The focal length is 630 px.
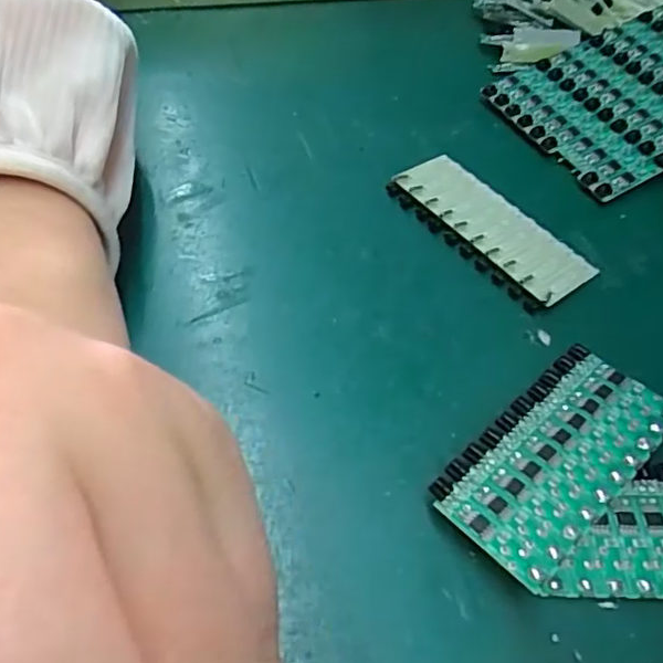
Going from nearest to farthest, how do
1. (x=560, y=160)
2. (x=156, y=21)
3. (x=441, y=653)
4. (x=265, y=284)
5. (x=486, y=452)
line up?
(x=441, y=653) < (x=486, y=452) < (x=265, y=284) < (x=560, y=160) < (x=156, y=21)

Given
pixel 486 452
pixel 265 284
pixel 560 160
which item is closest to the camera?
pixel 486 452

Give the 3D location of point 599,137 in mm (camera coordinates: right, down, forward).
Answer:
(116, -85, 277)

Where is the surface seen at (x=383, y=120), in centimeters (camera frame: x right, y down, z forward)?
(2.4, -9.6, 28.3)

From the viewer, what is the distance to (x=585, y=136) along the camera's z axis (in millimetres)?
278

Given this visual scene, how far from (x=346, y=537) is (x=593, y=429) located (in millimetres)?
81

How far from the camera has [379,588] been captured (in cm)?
17.3

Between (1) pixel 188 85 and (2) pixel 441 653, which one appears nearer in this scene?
(2) pixel 441 653

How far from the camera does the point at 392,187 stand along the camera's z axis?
10.04 inches

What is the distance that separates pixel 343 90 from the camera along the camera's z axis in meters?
0.298

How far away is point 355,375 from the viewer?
0.208 meters

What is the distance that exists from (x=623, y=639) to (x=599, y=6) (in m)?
0.287

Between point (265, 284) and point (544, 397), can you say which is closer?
point (544, 397)

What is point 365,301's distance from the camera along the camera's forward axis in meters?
0.225

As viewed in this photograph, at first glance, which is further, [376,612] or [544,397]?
[544,397]

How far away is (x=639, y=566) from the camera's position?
0.587 feet

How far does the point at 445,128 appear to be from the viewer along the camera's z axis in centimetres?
28.5

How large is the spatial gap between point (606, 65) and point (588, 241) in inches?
4.18

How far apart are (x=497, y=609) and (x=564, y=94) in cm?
22.5

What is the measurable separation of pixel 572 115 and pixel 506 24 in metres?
0.072

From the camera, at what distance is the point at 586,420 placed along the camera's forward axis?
19.7 cm

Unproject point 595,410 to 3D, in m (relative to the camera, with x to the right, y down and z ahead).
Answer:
(0.081, 0.024, 0.200)

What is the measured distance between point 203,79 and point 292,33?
0.203ft
